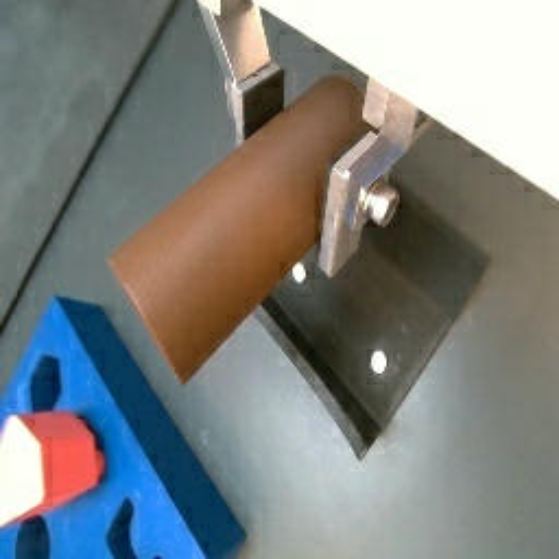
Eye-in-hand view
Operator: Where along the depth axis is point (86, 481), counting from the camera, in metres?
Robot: About 0.238 metres.
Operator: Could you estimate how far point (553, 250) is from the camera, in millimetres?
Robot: About 209 millimetres.
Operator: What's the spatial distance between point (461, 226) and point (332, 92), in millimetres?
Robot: About 135 millimetres.
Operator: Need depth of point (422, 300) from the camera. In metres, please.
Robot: About 0.228 metres.
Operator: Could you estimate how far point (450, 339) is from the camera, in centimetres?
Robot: About 22.4 centimetres.
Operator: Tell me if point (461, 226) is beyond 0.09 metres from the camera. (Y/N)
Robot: Y.
